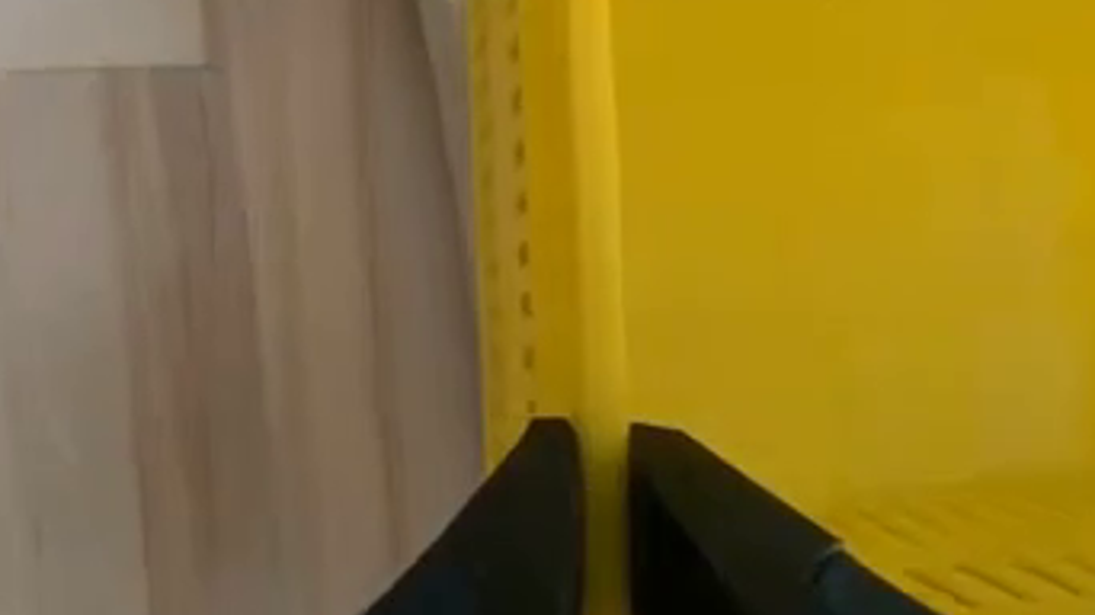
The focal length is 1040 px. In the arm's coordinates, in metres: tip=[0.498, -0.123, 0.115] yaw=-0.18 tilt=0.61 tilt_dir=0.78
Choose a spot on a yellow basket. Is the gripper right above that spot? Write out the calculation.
Yellow basket: at (584, 382)
Spot straight below the gripper: (354, 435)
Gap right in the image: about -0.006 m, ignoring height (the point only appears right of the landing spot because of the viewpoint)
Gap up in the image: about 0.007 m
Image right, in the arm's axes = (cos(yaw), sin(yaw)) = (cos(-0.18), sin(-0.18)) = (0.984, -0.179)
Image up, in the arm's axes = (-sin(yaw), cos(yaw)) = (0.179, 0.984)
Move = gap right * image right + gap up * image up = -0.006 * (0.984, -0.179) + 0.007 * (0.179, 0.984) = (-0.005, 0.008) m
Goal = tip + move = (0.498, -0.123) + (-0.005, 0.008) = (0.493, -0.115) m
Length of the move = sqrt((-0.005)^2 + 0.008^2) = 0.009 m
Lined up (within 0.02 m)? 0.009 < 0.02, so yes
